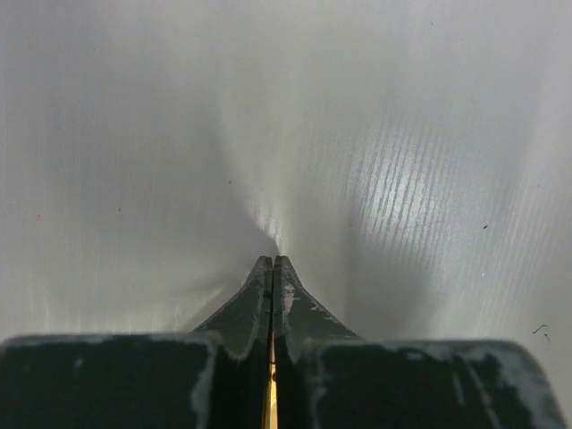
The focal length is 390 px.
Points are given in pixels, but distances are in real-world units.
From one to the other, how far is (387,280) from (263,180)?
0.242ft

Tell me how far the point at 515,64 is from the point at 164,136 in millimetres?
148

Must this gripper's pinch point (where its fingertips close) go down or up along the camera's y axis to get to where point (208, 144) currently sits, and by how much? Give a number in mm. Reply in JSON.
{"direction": "up", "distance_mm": 43}

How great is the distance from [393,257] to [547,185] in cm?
8.8

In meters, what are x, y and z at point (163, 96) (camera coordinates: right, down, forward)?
(-0.040, -0.038, 0.125)

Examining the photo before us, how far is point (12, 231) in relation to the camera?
0.12 m

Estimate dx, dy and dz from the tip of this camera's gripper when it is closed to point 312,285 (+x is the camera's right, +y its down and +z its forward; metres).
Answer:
(0.016, 0.010, 0.011)

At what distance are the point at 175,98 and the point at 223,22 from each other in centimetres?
2.9

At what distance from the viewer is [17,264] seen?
0.12 metres

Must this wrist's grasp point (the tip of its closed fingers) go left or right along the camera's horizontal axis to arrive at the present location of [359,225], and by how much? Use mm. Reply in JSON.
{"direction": "right", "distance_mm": 35}

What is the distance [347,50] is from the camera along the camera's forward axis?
0.14m

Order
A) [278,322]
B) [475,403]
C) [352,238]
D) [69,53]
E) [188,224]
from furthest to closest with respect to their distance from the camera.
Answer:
[352,238] → [188,224] → [69,53] → [278,322] → [475,403]

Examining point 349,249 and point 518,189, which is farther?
point 518,189

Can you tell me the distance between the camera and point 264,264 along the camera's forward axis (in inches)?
5.41

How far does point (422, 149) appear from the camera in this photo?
0.16 m

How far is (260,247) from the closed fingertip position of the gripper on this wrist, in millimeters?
8

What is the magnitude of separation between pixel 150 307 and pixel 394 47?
0.13 meters

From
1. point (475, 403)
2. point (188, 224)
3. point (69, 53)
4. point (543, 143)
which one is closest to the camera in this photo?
point (475, 403)

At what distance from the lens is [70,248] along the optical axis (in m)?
0.13

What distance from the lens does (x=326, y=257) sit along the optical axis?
0.16m

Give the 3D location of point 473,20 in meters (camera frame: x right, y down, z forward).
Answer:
(0.074, -0.077, 0.153)

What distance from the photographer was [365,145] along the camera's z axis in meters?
0.15

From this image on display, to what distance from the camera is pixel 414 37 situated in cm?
14.7

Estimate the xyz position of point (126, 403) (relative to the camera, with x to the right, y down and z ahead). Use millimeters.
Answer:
(-13, 15, 30)

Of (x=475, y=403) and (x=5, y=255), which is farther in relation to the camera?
(x=5, y=255)

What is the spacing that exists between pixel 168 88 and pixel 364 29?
7.3cm

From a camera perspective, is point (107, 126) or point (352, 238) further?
point (352, 238)
